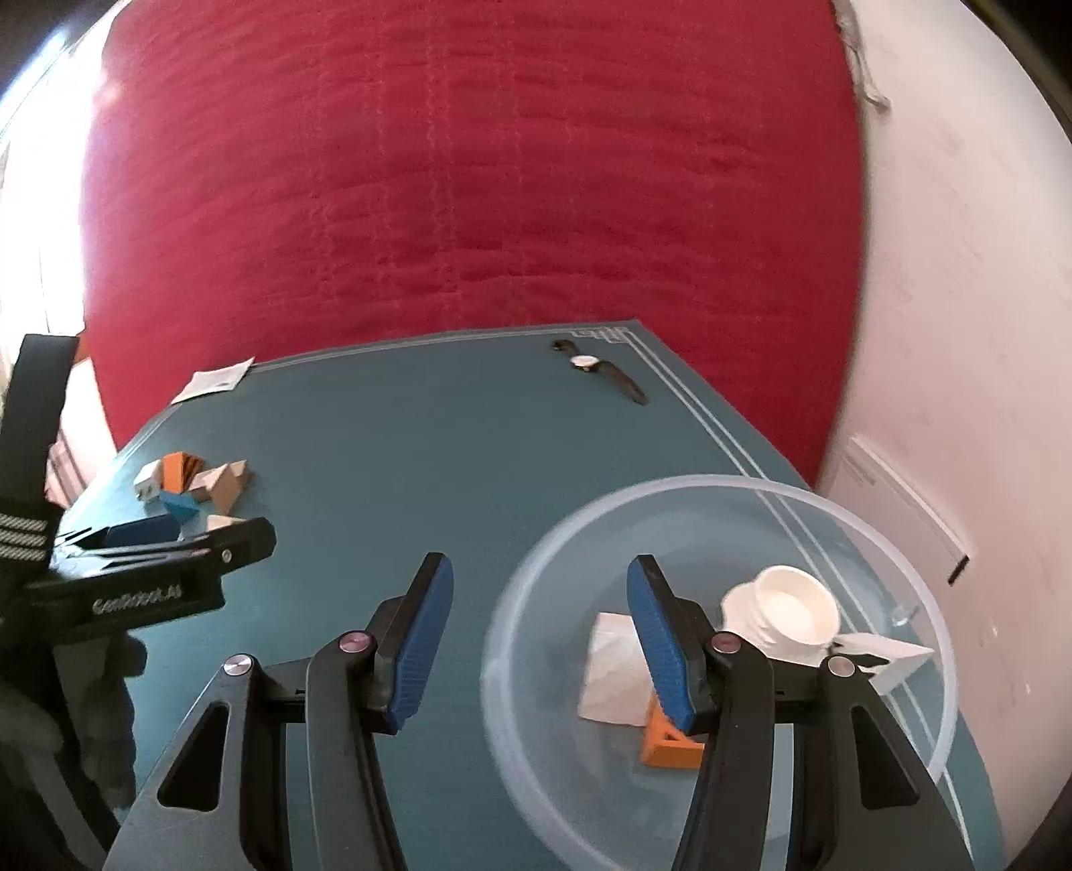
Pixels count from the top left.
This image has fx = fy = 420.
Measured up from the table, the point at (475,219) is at 16.5 cm.
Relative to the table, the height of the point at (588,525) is 3.4 cm.
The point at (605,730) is 0.0 cm above the table.
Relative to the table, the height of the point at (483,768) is 0.0 cm.
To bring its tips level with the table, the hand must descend 7.5 cm.
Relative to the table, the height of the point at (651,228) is 14.9 cm.
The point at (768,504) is 2.5 cm above the table.
